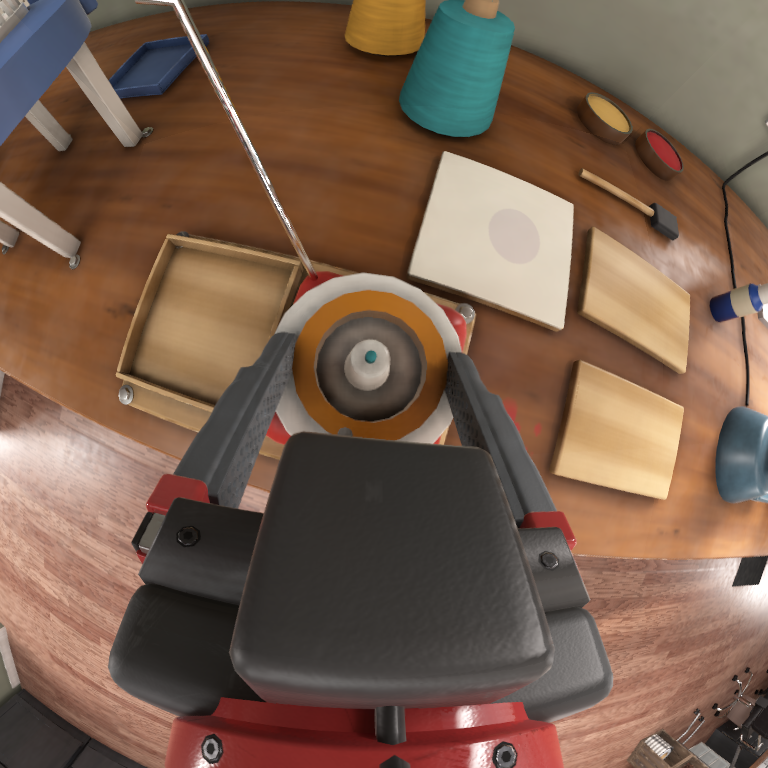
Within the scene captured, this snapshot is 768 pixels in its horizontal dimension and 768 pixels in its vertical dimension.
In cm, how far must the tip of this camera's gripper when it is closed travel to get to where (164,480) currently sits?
11.3

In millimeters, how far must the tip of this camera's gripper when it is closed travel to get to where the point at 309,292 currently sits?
46

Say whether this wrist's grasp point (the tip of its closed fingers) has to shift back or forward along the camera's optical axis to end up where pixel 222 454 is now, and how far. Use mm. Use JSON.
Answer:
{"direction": "back", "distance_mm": 82}

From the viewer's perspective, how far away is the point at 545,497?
87 mm

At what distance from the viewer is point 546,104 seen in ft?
1.033

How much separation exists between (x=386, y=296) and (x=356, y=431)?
0.211ft

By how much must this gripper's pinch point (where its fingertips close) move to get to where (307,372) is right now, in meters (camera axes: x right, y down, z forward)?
(-0.028, 0.007, -0.010)

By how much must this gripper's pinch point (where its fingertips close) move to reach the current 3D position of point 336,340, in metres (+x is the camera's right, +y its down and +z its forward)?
(-0.017, -0.009, 0.004)

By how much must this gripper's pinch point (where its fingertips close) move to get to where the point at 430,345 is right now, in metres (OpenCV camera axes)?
(0.028, -0.005, -0.004)

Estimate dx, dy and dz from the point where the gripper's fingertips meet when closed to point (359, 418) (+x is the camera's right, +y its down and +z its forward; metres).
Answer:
(-0.006, 0.029, 0.002)

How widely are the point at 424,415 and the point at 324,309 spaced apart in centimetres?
6.7

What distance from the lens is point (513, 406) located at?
27.4cm

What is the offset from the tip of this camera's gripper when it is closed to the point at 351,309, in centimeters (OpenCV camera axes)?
(-0.9, -2.2, -0.6)

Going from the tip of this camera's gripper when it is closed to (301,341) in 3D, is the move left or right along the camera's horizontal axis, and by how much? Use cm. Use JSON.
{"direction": "left", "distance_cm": 3.2}

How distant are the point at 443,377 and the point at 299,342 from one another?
6.8 centimetres

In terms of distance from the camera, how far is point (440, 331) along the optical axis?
0.178 meters

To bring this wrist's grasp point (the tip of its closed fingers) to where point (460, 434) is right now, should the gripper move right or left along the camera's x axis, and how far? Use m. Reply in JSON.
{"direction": "right", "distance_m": 0.035}

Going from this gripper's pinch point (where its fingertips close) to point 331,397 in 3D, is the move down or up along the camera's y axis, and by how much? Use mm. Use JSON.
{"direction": "down", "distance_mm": 19}

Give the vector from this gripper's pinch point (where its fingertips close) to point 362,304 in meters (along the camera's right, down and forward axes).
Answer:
(-0.004, -0.025, -0.005)

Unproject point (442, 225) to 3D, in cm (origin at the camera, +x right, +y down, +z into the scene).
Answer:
(4.8, -13.0, 26.9)
